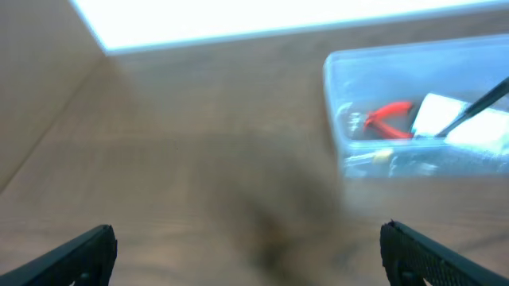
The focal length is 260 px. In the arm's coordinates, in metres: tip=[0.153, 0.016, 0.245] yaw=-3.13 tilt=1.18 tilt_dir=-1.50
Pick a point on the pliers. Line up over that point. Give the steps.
Pliers: pixel (398, 108)
Going straight down, the gripper lands: below the picture
Gap right in the picture ≈ 0.208 m
Gap up in the picture ≈ 0.293 m
Picture right, in the arm's axes = (cos(yaw), sin(yaw)) = (cos(-3.13), sin(-3.13)) = (-1.000, -0.012)
Picture up, in the arm's axes = (-sin(yaw), cos(yaw)) = (0.012, -1.000)
Move = gap right · picture right + gap up · picture up = 0.208 · (-1.000, -0.012) + 0.293 · (0.012, -1.000) = (-0.204, -0.295) m
New position = tip + move = (0.153, 0.016) + (-0.204, -0.295) = (-0.051, -0.279) m
Distance to move = √((-0.204)² + (-0.295)²) = 0.359 m
Lined up already (within 0.02 m)? 0.359 ≥ 0.02, so no
